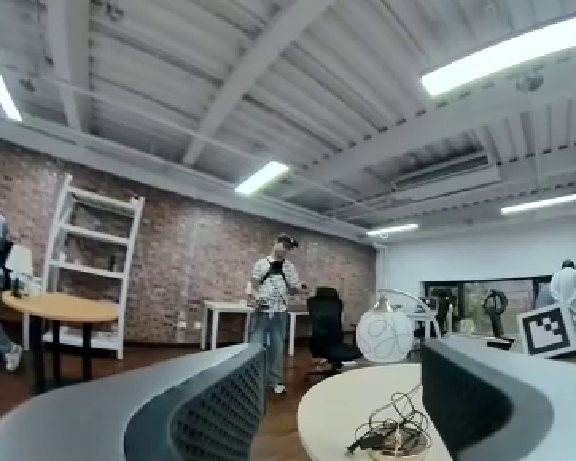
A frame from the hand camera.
more distant: the spot at pixel (556,188) or the spot at pixel (296,70):
spot at pixel (556,188)
more distant: the spot at pixel (158,337) or the spot at pixel (521,177):
spot at pixel (158,337)
more distant: the spot at pixel (221,223) or the spot at pixel (455,145):
spot at pixel (221,223)
the spot at pixel (209,94) observed depth (feet):
8.2
Euclidean the spot at pixel (209,94)–the spot at pixel (221,223) (feet):
7.7
